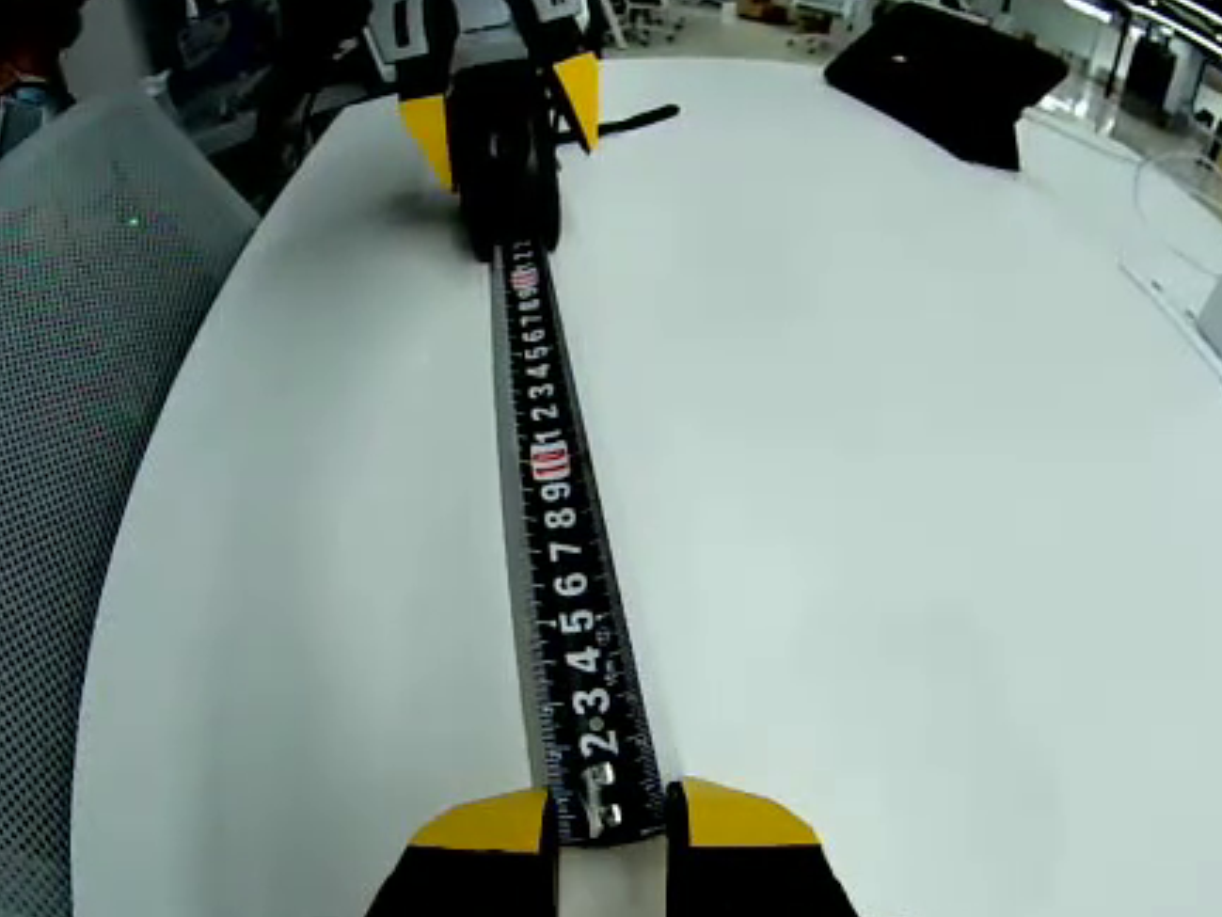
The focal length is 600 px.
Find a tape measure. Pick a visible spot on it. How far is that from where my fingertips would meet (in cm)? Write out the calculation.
Where the fingertips would meet: at (633, 763), depth ≈ 12.5 cm
Tape measure: at (588, 709), depth ≈ 12.7 cm
Forward = object depth - fingertip depth = 12.7 - 12.5 = 0.2 cm
Right of the fingertips ≈ -1.0 cm
Down from the fingertips ≈ -1.3 cm
Total distance = √(forward² + right² + down²) = √(0.2² + (-1.0)² + (-1.3)²) = 1.7 cm
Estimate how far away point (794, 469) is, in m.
0.176
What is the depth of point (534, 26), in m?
0.213
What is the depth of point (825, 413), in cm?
18.9
